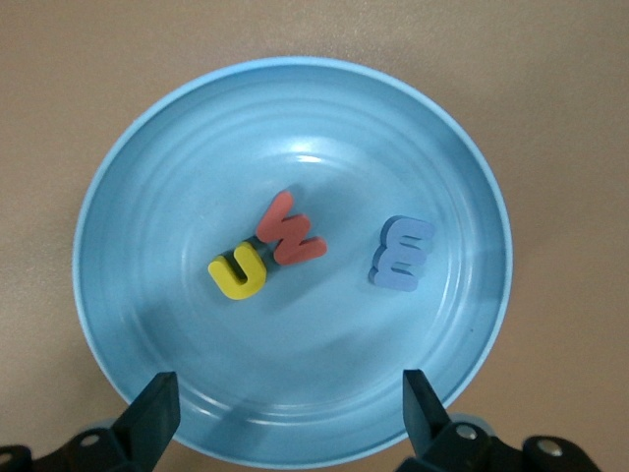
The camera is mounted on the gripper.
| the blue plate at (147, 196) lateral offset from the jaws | 6.5 cm left |
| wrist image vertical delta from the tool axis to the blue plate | 7.7 cm up |
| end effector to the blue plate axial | 1.6 cm |
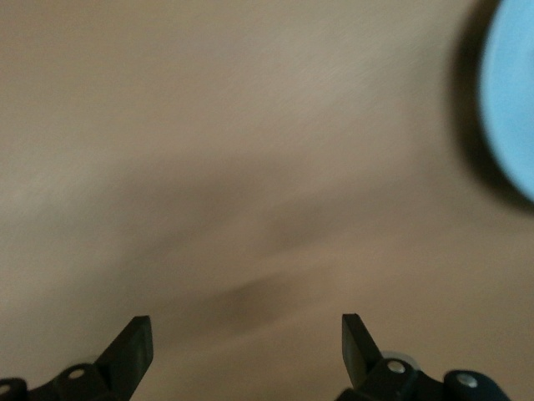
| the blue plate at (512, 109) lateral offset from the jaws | 17.7 cm right |
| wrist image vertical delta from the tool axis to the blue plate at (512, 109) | 11.5 cm up |
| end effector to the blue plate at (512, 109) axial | 6.6 cm |
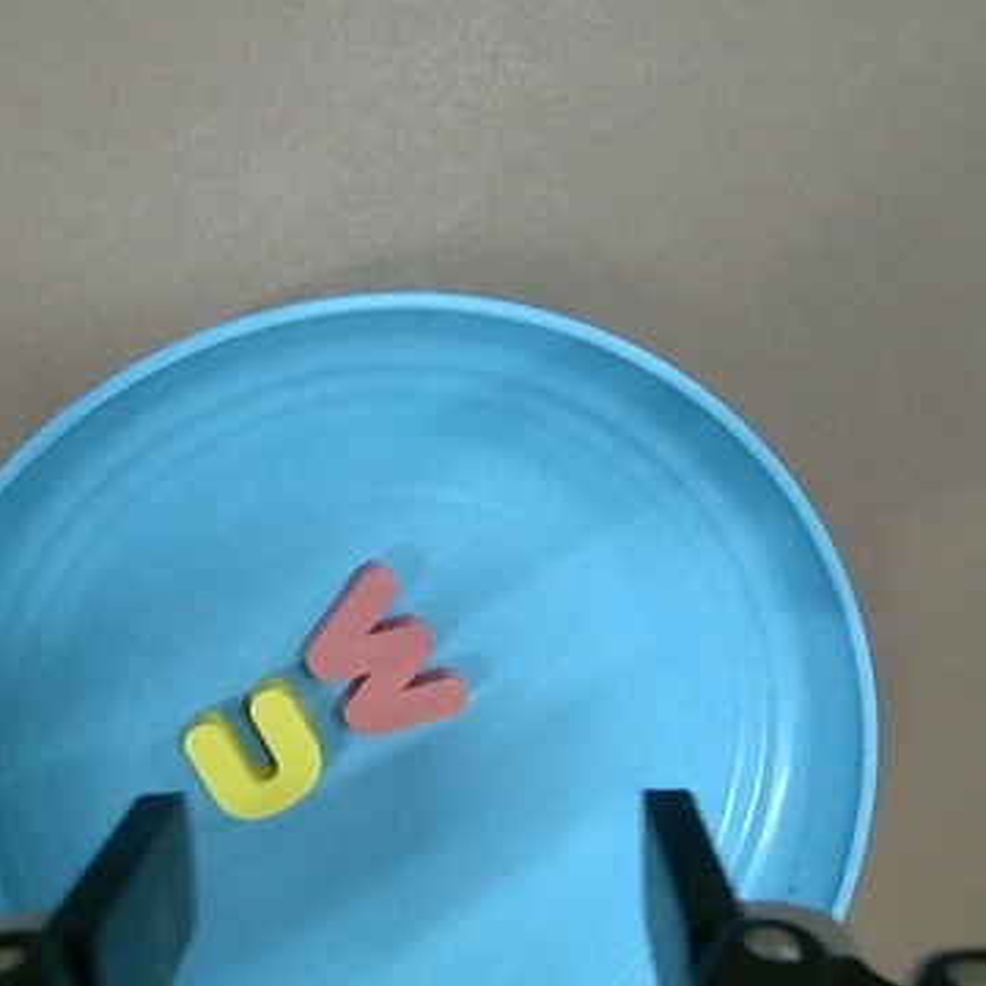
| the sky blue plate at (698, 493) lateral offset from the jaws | 5.5 cm right |
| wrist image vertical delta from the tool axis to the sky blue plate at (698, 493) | 4.2 cm up |
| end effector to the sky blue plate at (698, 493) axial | 6.1 cm |
